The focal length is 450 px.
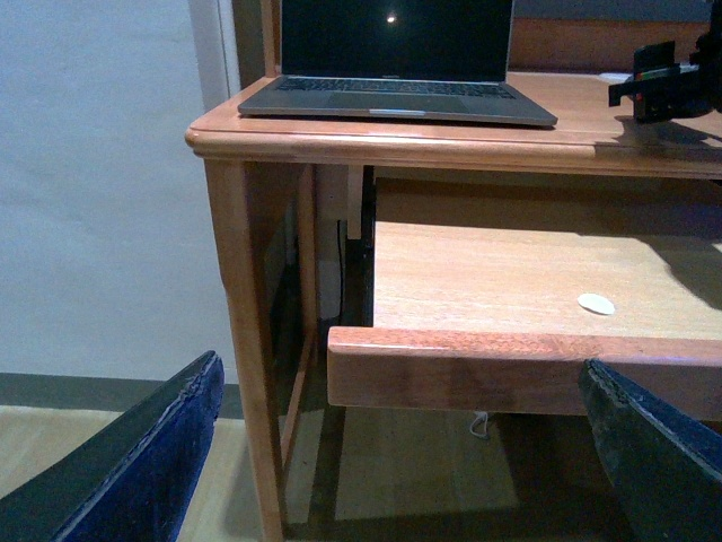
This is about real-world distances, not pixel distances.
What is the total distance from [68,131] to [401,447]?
84.5 cm

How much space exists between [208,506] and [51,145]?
2.259ft

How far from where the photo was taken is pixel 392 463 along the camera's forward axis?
94.3 centimetres

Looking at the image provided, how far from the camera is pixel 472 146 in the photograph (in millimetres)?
373

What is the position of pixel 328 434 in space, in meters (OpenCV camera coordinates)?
(-0.070, 0.348, 0.999)

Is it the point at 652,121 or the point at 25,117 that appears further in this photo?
the point at 25,117

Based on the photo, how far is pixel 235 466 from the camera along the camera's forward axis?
929mm

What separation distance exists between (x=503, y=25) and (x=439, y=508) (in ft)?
2.69

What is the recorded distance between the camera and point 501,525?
838 mm

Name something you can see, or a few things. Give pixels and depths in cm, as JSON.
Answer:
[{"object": "pull-out shelf", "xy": [518, 372], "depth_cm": 24.6}, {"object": "small white disc", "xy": [595, 302], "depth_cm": 31.6}]

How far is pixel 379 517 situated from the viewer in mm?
848

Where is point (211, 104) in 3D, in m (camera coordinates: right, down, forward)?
(-0.217, -0.252, 0.654)

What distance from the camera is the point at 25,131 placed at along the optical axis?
0.67 meters

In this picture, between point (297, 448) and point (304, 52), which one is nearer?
point (304, 52)

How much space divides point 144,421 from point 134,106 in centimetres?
70.2

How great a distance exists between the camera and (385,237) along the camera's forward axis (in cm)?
39.0

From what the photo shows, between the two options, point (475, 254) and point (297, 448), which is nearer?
point (475, 254)

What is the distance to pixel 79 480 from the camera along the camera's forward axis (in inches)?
2.44
